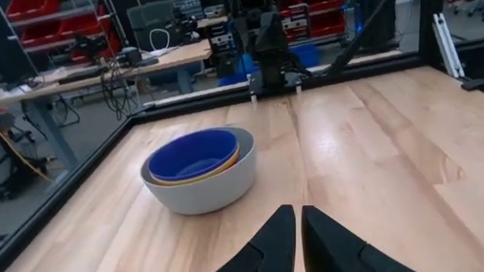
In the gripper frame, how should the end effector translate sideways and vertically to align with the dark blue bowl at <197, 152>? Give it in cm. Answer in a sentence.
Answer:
The in-plane displacement from the gripper axis to the dark blue bowl at <197, 152> amounts to 12.2 cm left and 8.0 cm down.
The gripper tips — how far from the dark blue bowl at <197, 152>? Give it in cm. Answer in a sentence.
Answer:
The straight-line distance between the gripper tips and the dark blue bowl at <197, 152> is 37.5 cm.
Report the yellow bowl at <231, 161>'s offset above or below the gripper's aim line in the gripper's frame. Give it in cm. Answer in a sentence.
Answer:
The gripper's vertical error to the yellow bowl at <231, 161>, expressed in its own frame, is 7.0 cm down.
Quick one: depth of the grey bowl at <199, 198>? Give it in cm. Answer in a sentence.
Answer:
In this image, the depth of the grey bowl at <199, 198> is roughly 37.7 cm.
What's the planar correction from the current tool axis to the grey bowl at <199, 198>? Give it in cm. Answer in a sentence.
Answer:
To line the gripper up with the grey bowl at <199, 198> in its own frame, it should move 9.9 cm left and 10.8 cm down.
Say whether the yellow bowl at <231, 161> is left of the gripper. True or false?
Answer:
True.
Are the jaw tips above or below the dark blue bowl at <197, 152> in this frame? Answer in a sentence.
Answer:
In the frame, the jaw tips are below the dark blue bowl at <197, 152>.
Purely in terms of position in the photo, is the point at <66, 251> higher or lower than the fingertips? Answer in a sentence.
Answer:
In the photo, the point at <66, 251> appears lower than the fingertips.
